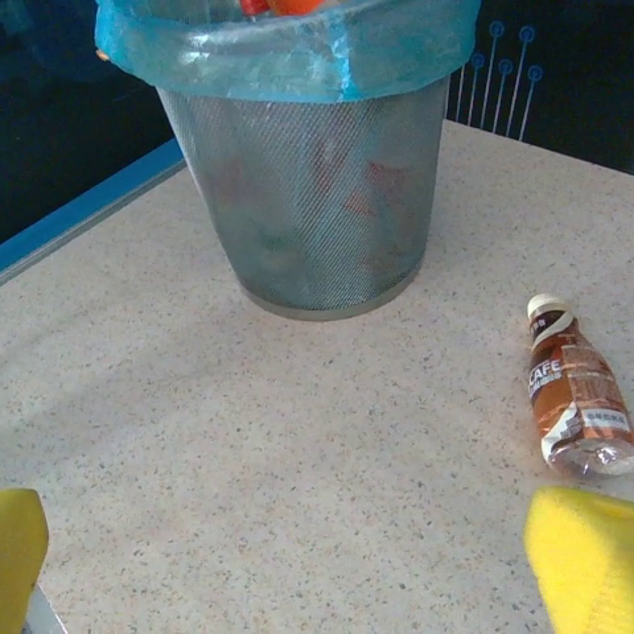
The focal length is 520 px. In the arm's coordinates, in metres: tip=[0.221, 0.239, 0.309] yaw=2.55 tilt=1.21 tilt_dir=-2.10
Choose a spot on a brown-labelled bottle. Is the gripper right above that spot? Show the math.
Brown-labelled bottle: at (577, 390)
Spot straight below the gripper: below the picture
Error right in the picture: about 0.172 m
Error up in the picture: about 0.169 m
Picture right, in the arm's axes = (cos(yaw), sin(yaw)) = (cos(2.55), sin(2.55)) = (-0.830, 0.558)
Picture up, in the arm's axes = (-sin(yaw), cos(yaw)) = (-0.558, -0.830)
Move = error right * picture right + error up * picture up = 0.172 * (-0.830, 0.558) + 0.169 * (-0.558, -0.830) = (-0.237, -0.044) m
New position = tip + move = (0.221, 0.239) + (-0.237, -0.044) = (-0.016, 0.195) m
Length of the move = sqrt((-0.237)^2 + (-0.044)^2) = 0.241 m
Lined up (within 0.02 m)? 0.241 >= 0.02, so no
